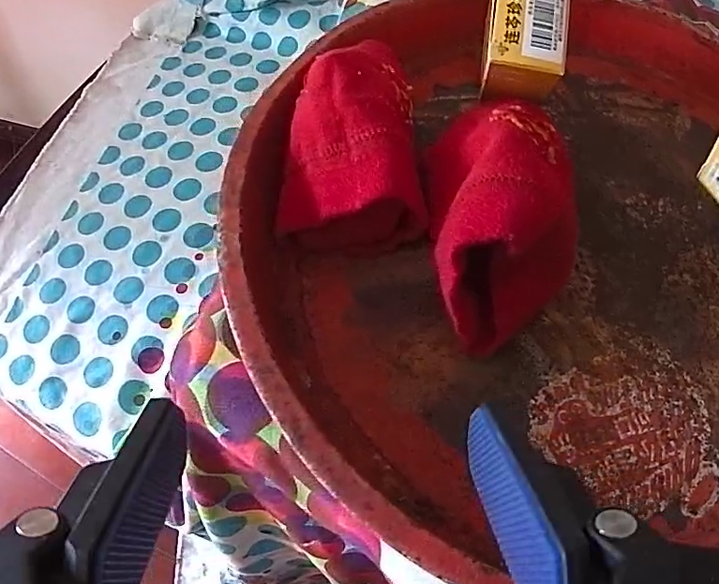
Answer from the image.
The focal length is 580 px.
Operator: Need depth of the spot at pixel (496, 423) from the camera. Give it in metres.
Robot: Approximately 0.105 metres
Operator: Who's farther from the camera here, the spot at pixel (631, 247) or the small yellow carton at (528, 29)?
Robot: The spot at pixel (631, 247)
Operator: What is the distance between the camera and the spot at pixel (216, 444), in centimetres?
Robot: Approximately 21.9 centimetres
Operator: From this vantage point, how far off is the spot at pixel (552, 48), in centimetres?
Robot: Approximately 19.0 centimetres
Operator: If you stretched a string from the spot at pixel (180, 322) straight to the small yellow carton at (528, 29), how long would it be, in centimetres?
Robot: Approximately 29.0 centimetres
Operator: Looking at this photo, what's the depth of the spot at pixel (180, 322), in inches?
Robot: Approximately 15.0 inches
